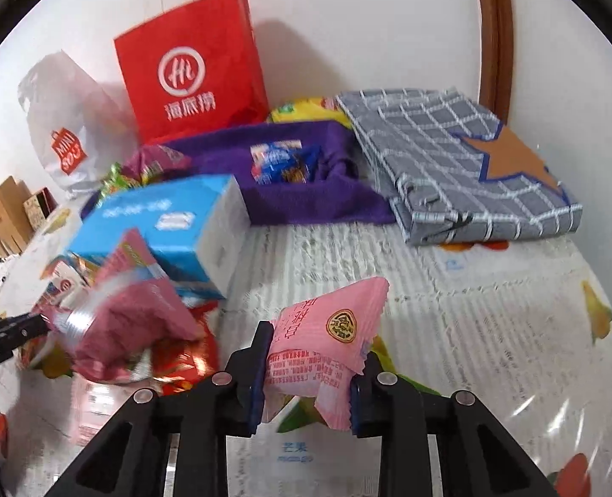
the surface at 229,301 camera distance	18 cm
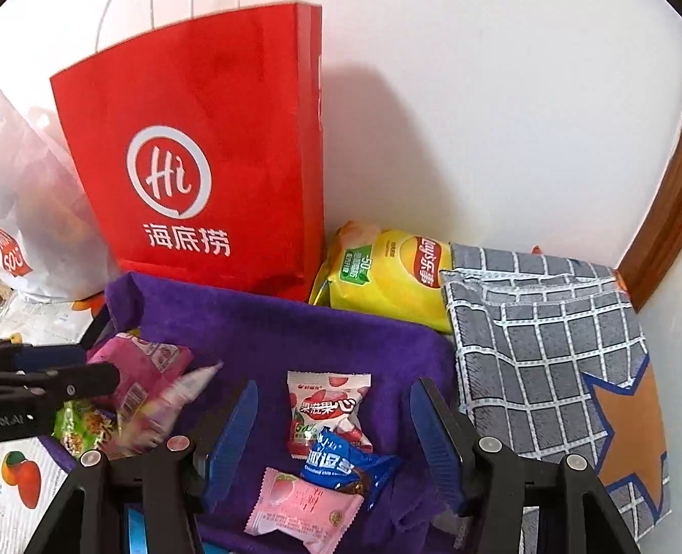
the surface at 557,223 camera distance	33 cm
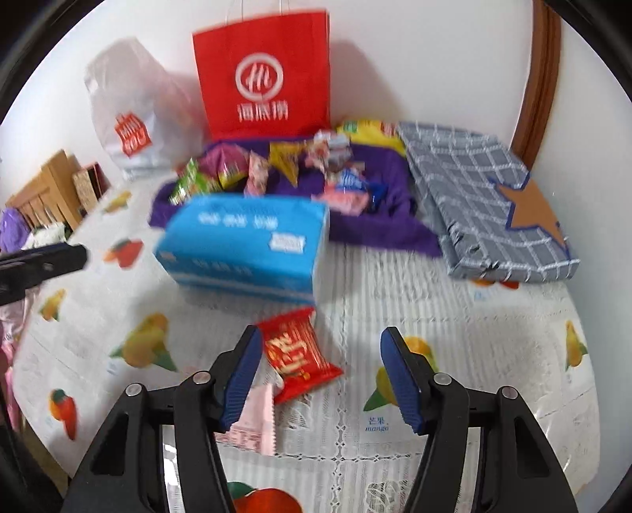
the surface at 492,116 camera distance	38 cm
